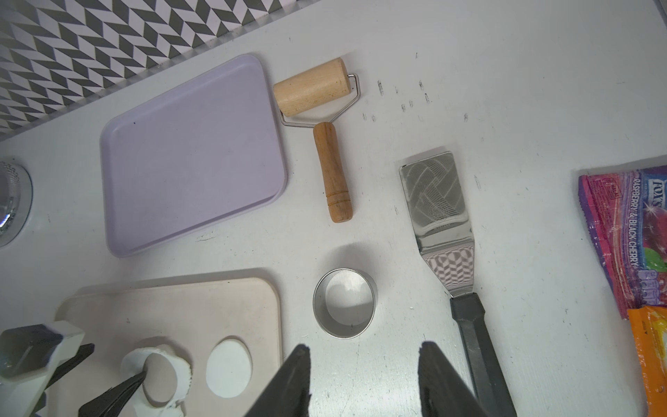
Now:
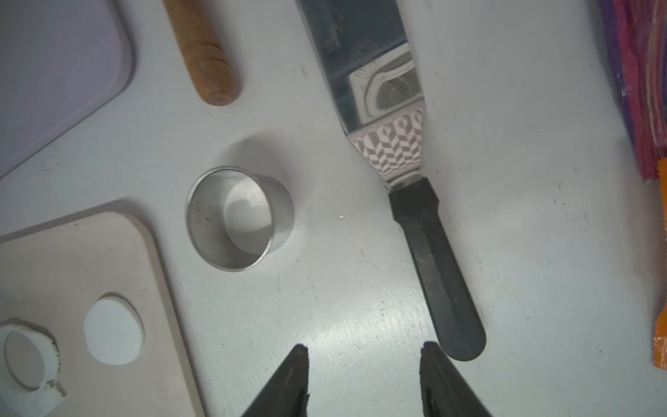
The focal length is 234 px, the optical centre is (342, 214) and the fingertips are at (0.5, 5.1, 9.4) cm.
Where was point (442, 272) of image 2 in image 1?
[485, 362]
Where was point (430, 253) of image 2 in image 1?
[478, 346]
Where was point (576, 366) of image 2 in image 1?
out of view
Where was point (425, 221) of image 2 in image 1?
[476, 323]
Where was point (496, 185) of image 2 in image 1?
[522, 304]
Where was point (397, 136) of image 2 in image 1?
[456, 262]
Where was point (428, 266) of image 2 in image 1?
[476, 356]
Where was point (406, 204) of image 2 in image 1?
[463, 310]
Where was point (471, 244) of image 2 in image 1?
[505, 342]
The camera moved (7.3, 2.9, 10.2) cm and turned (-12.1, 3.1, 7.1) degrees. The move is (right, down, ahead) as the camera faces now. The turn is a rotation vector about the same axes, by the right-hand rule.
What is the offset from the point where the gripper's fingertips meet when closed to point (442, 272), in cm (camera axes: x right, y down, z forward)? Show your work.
In image 1: (485, 362)
Lens distortion: small
With the camera's turn undone = (485, 362) rotated by (12.1, -3.1, -7.1) degrees = (468, 282)
Disparity in x = 468 − 442 = 26 px
Pixels from centre = 468 − 342 = 126 px
Depth = (focal length × move right − pixels from centre × move ahead) / disparity = (234 × 7.3 − 126 × 10.2) / 26 = (1708.2 − 1285.2) / 26 = 423 / 26 = 16.3 cm
Right of the camera ≈ 6.9 cm
Down from the camera ≈ 3.8 cm
From the fingertips = (right, down, depth) − fingertips = (6.9, 3.8, 16.3) − (0.5, 5.1, 9.4) = (6.4, -1.3, 6.9) cm
If I closed now, would that point be between the fingertips? no
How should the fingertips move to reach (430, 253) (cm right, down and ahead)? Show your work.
In image 1: (478, 346)
Lens distortion: small
With the camera's turn undone = (478, 346) rotated by (12.1, -3.1, -7.1) degrees = (462, 270)
Disparity in x = 462 − 430 = 32 px
Pixels from centre = 462 − 342 = 120 px
Depth = (focal length × move right − pixels from centre × move ahead) / disparity = (234 × 7.3 − 120 × 10.2) / 32 = (1708.2 − 1224) / 32 = 484.2 / 32 = 15.1 cm
Right of the camera ≈ 5.6 cm
Down from the camera ≈ 2.3 cm
From the fingertips = (right, down, depth) − fingertips = (5.6, 2.3, 15.1) − (0.5, 5.1, 9.4) = (5.1, -2.8, 5.7) cm
If I closed now, would that point be between the fingertips? no
